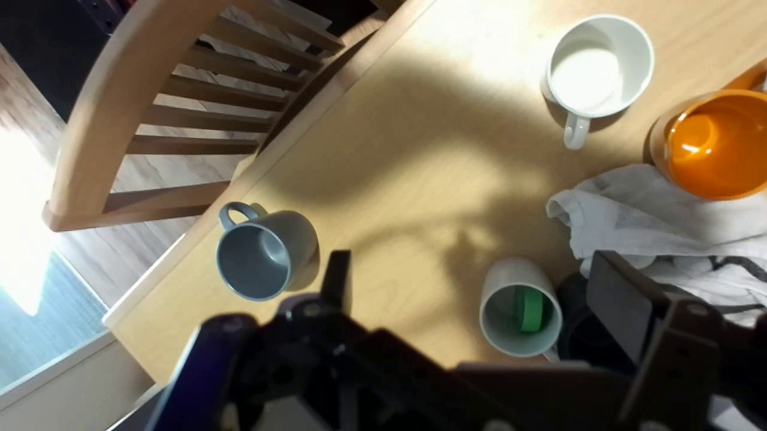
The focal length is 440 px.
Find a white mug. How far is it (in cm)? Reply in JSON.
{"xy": [600, 63], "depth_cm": 41.8}
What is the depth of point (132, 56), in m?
0.445
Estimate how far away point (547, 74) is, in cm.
38.4
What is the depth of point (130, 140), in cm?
52.1
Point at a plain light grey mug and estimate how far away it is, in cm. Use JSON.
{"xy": [262, 243], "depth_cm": 54.0}
